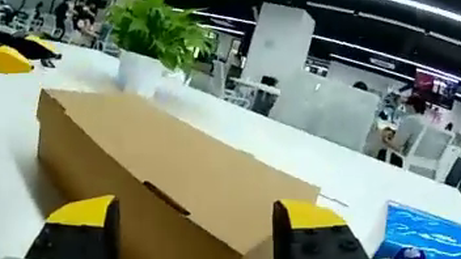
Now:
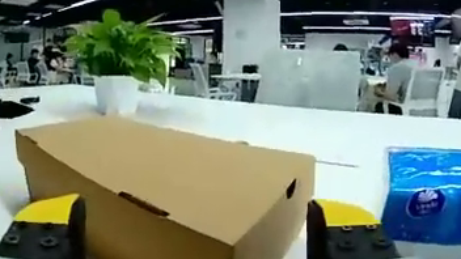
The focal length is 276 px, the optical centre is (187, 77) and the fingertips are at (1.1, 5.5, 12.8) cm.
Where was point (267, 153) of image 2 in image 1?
[273, 173]
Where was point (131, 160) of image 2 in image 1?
[154, 148]
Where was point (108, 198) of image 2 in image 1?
[127, 181]
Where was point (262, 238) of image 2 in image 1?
[260, 252]
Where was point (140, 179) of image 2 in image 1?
[159, 169]
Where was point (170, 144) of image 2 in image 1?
[191, 141]
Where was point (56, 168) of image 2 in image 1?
[77, 136]
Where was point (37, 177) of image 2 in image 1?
[50, 136]
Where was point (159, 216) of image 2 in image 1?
[180, 214]
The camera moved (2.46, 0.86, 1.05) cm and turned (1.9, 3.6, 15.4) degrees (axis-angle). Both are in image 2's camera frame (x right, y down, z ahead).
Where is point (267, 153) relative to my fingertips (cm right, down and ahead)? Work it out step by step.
Match in image 1: (273, 173)
Lens distortion: too large to triangulate
Estimated depth ≈ 24.0 cm
Right of the camera ≈ 7.4 cm
Down from the camera ≈ 7.0 cm
From the fingertips = (right, down, depth) - fingertips = (7.4, 7.0, 24.0) - (1.1, 5.5, 12.8) = (6.3, 1.5, 11.2) cm
If I closed now, would that point be between the fingertips? no
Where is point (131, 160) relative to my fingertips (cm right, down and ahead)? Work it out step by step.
Match in image 1: (154, 148)
Lens distortion: too large to triangulate
Estimated depth ≈ 22.1 cm
Right of the camera ≈ -4.7 cm
Down from the camera ≈ 6.9 cm
From the fingertips = (right, down, depth) - fingertips = (-4.7, 6.9, 22.1) - (1.1, 5.5, 12.8) = (-5.8, 1.4, 9.3) cm
If I closed now, would that point be between the fingertips? no
